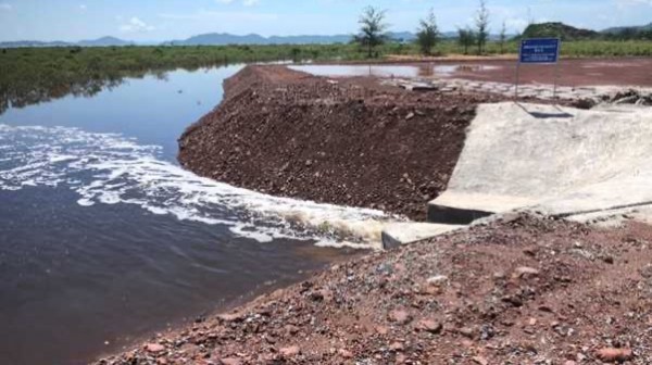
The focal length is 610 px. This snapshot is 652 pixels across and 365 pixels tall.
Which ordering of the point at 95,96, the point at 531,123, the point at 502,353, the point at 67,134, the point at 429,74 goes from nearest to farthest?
the point at 502,353, the point at 531,123, the point at 67,134, the point at 429,74, the point at 95,96

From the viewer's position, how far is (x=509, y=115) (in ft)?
52.8

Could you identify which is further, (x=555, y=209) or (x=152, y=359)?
(x=555, y=209)

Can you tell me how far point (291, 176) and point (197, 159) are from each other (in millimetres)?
4751

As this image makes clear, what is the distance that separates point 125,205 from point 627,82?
20742 millimetres

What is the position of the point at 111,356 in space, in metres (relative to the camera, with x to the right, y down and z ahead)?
(-2.64, 2.14, 7.54)

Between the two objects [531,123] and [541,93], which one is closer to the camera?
[531,123]

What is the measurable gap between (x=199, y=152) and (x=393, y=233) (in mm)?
11719

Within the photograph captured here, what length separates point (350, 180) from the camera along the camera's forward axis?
15938 millimetres

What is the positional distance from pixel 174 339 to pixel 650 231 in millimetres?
6682

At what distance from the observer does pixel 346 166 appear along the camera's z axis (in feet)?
54.1

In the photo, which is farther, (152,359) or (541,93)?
(541,93)

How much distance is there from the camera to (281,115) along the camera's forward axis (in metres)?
19.5

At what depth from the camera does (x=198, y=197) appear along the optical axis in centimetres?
1620

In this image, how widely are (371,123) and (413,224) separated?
6.82 meters

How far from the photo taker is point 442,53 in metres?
59.2

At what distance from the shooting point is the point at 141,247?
1232 cm

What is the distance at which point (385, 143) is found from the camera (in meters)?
16.6

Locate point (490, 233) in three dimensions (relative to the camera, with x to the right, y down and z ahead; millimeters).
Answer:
(2361, 725, 8789)

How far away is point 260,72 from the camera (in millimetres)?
33312

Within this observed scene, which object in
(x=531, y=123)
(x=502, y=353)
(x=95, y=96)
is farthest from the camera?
(x=95, y=96)

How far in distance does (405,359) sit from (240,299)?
4393mm

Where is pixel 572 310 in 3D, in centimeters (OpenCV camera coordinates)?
(262, 136, 652)
